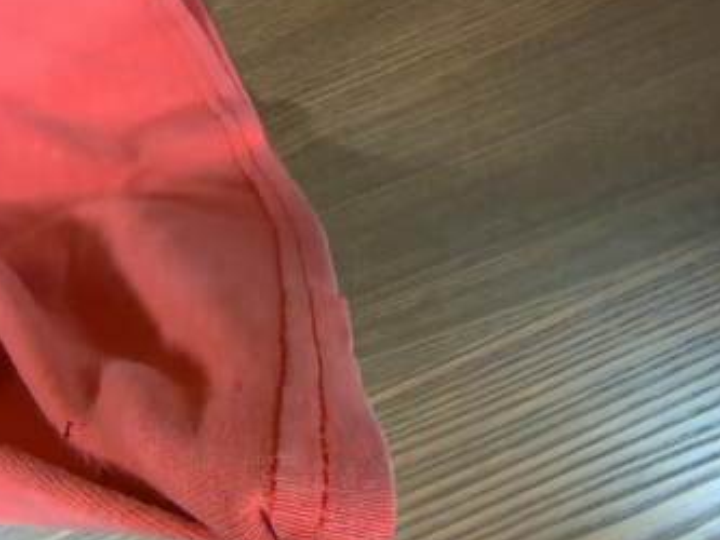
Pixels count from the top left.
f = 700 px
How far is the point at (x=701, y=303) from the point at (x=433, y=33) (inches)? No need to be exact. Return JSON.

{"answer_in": 7}

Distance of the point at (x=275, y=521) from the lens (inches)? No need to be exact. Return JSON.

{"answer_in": 3}

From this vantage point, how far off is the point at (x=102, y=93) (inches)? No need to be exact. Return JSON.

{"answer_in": 12}

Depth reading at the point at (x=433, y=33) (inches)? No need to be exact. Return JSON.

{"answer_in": 13}

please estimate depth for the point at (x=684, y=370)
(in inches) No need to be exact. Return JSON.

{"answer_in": 14}

